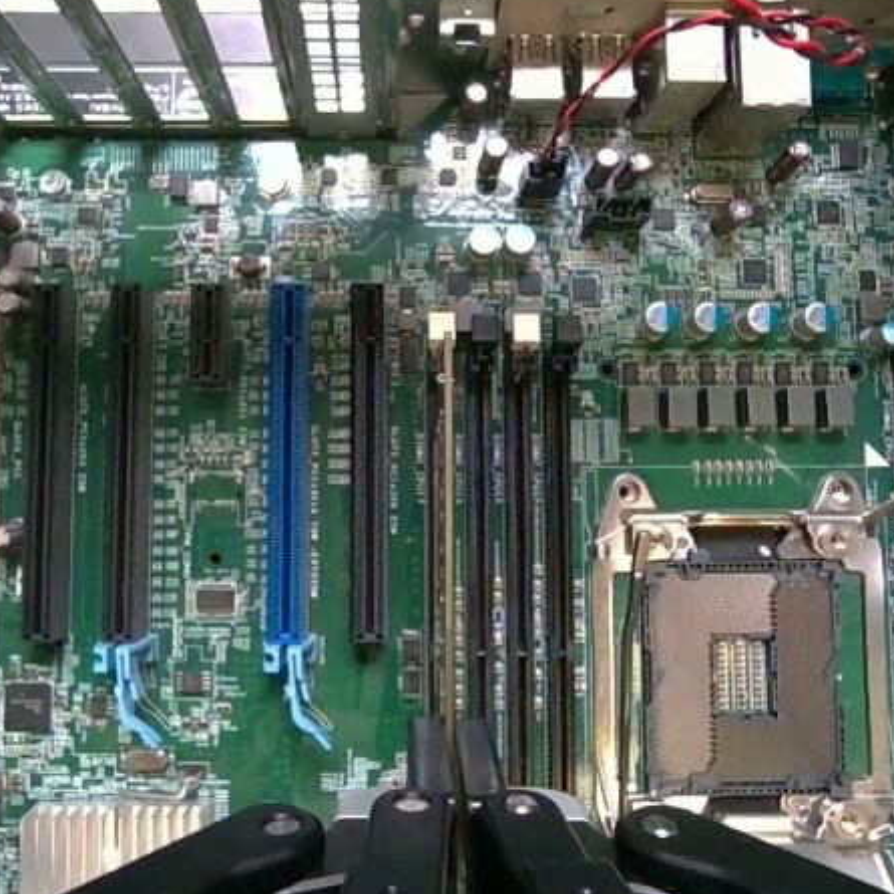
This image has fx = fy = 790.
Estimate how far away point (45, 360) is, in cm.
20.4
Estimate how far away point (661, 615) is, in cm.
20.4
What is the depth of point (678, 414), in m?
0.20
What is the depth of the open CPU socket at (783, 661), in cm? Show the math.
Real size ≈ 7.7 cm
Endpoints: (595, 663), (889, 660)
Apparent size = √((889 − 595)² + (663 − 660)²) = 294 px
Depth = focal length × real size / apparent size = 790 × 7.7 / 294 = 20.7 cm
